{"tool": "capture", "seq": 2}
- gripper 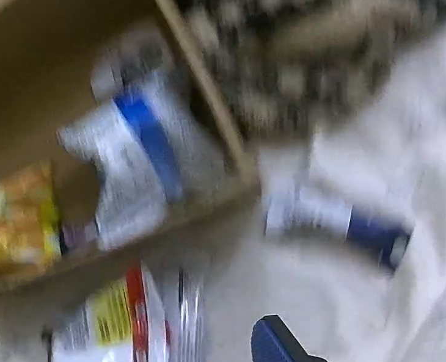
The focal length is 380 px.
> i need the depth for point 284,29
Depth: 22.9 centimetres.
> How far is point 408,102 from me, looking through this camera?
Its depth is about 23.5 centimetres.
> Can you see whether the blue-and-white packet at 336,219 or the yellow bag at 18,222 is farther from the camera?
the yellow bag
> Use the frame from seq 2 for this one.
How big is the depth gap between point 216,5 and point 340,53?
Point 216,5 is 4.8 centimetres farther back.
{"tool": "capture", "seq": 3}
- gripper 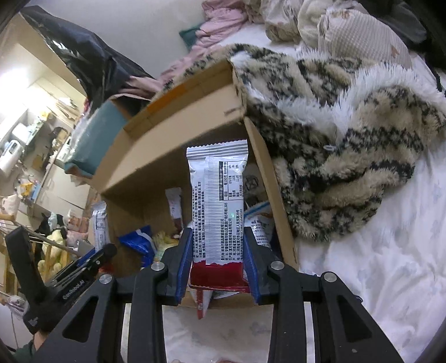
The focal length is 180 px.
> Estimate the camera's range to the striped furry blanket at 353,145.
Approximately 14.8 centimetres.
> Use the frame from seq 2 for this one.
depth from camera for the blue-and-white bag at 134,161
The blue-and-white bag at 134,161 sits about 20.3 centimetres away.
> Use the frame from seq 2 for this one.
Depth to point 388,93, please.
Depth: 24.1 centimetres.
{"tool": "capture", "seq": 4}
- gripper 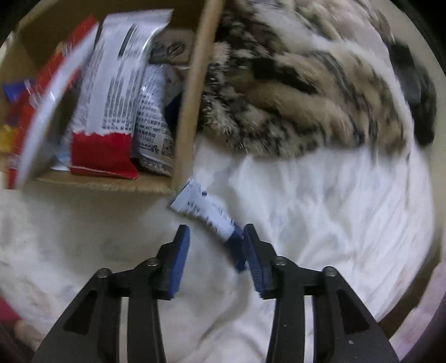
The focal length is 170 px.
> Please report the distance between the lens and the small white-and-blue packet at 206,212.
Roughly 12.7 centimetres from the viewpoint.
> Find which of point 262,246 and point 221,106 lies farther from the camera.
It's point 221,106.
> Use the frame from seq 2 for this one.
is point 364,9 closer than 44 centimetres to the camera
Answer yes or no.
yes
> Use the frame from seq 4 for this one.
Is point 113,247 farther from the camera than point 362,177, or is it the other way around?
Looks like point 362,177.
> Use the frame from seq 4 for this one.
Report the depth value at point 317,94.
12.0 centimetres.
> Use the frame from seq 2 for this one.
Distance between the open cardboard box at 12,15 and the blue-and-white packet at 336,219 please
Just about 25.1 centimetres.
